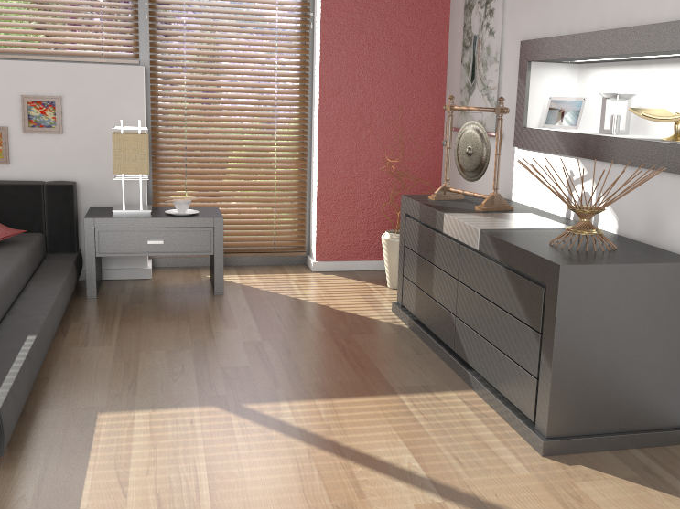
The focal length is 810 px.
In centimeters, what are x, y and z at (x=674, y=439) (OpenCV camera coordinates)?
(109, 60, 259)

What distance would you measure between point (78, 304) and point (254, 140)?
1.55 metres

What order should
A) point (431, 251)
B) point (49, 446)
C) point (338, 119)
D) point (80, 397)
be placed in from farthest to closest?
point (338, 119) > point (431, 251) > point (80, 397) > point (49, 446)

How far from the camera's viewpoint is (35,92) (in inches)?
175

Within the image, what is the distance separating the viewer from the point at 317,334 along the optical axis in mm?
3739

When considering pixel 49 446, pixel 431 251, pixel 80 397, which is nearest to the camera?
pixel 49 446

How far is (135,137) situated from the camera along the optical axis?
430cm

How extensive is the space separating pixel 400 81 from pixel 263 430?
2.87 m

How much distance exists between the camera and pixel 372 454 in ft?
8.18

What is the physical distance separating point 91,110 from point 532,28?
2389 mm

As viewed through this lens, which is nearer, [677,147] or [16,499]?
[16,499]

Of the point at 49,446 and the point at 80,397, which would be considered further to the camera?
the point at 80,397

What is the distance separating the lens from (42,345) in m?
3.05

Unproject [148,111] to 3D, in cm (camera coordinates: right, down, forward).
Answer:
(-113, -85, 487)

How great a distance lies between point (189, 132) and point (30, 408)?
99.1 inches

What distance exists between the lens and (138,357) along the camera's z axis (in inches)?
132

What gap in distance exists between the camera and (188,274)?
488cm

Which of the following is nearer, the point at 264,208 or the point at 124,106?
the point at 124,106

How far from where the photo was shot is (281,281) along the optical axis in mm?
4774

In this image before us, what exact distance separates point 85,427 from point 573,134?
223cm

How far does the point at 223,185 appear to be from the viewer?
16.7ft

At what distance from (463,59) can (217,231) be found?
5.65ft

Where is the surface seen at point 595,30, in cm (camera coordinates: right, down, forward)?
(104, -91, 326)
